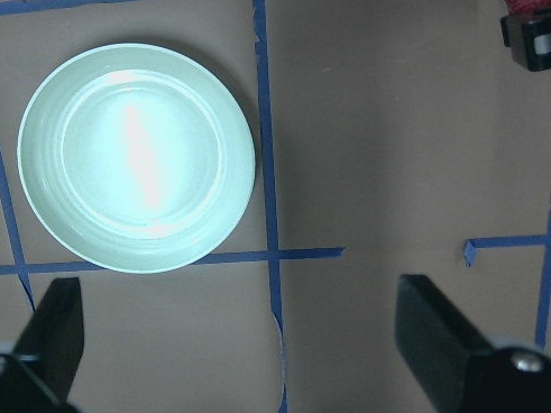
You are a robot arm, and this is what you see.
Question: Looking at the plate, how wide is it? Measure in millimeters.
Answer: 196 millimeters

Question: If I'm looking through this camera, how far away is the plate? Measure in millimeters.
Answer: 445 millimeters

